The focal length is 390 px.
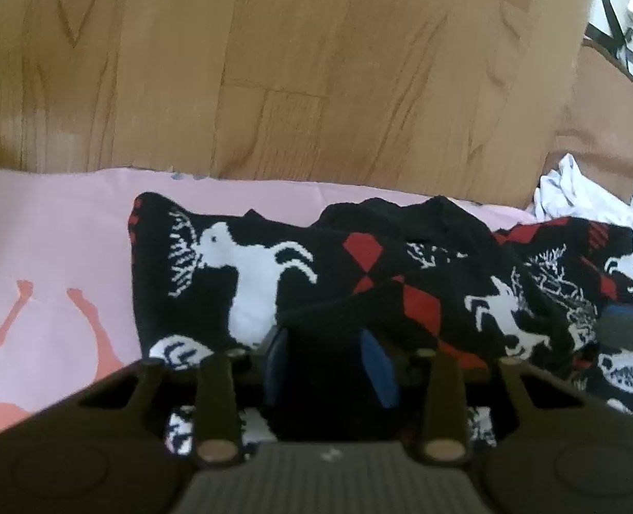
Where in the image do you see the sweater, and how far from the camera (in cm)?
(373, 284), 18.7 cm

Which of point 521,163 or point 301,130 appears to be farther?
point 521,163

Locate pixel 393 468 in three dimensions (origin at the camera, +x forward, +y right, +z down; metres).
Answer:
(0.054, 0.012, 0.034)

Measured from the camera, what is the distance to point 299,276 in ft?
0.587

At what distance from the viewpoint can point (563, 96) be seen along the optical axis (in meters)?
0.341

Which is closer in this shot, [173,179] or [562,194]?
[173,179]

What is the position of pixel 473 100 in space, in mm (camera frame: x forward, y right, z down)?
(331, 152, -152)

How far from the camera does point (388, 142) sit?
342 millimetres

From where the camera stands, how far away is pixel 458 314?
183 mm

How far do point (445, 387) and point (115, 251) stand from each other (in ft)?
0.639

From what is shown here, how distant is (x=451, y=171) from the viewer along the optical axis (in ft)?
1.230

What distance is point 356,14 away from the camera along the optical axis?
26.3 cm

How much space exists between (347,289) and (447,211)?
15.8 centimetres

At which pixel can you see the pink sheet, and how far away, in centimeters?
[36,242], 19.0 centimeters

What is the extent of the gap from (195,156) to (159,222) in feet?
0.535

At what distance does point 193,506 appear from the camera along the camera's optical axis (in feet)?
0.148

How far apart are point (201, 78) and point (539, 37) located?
0.329 metres

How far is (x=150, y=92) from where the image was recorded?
0.265 m

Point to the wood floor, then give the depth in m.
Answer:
(270,20), 0.254 m

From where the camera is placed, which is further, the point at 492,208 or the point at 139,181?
the point at 492,208
